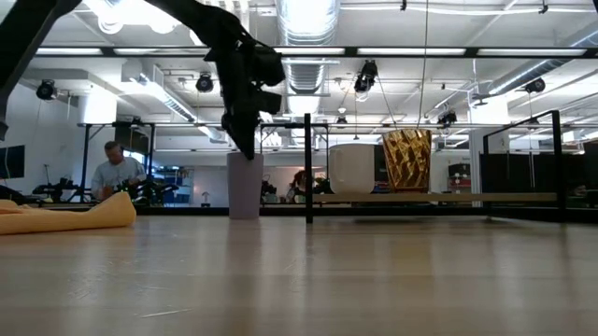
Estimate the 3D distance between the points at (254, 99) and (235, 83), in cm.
8.3
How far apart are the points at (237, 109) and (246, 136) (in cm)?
8.4
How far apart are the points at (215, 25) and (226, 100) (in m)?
0.133
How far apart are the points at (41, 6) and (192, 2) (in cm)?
22.0
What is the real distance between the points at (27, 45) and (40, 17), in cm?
4.5
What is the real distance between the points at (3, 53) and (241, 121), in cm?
33.0
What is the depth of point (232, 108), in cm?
50.4
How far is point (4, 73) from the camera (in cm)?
39.9
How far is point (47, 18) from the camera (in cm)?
43.3
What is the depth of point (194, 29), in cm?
57.3
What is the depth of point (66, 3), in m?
0.459
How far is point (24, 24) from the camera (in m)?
0.416
